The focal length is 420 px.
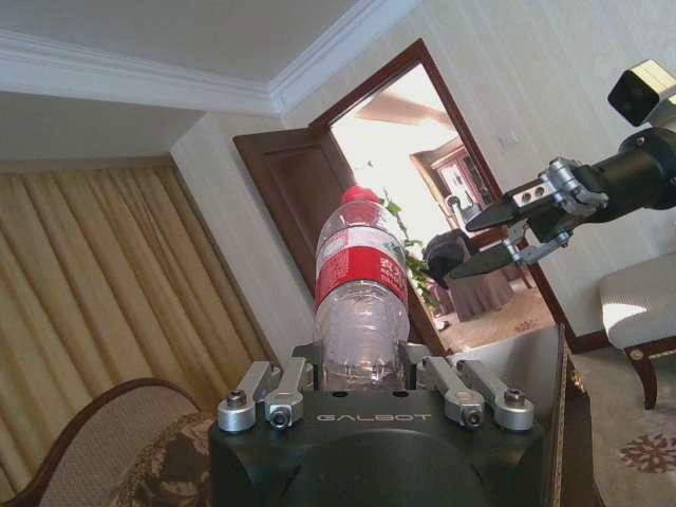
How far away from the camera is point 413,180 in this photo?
9.081ft

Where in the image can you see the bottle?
[361, 292]

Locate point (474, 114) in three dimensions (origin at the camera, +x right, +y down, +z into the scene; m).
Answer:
(0.785, -0.840, 2.407)

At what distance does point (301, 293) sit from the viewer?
2.385m

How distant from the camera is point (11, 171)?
219.6cm

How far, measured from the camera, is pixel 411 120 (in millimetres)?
2667

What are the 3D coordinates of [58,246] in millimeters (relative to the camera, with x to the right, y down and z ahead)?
(-1551, -68, 2277)

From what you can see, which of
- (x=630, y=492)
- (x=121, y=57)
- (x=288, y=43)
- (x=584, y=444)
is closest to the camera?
(x=584, y=444)

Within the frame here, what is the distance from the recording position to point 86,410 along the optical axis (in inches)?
61.98

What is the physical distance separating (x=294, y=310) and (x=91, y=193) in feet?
4.764

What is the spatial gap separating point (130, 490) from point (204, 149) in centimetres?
182.6

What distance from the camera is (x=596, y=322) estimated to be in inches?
92.71

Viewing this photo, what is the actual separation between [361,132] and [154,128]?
1308 mm

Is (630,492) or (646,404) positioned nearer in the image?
(630,492)

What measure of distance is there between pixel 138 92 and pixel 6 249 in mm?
1036

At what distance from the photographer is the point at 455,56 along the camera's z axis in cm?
237.8

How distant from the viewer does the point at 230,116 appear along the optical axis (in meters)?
2.542

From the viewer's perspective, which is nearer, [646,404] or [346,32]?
[646,404]
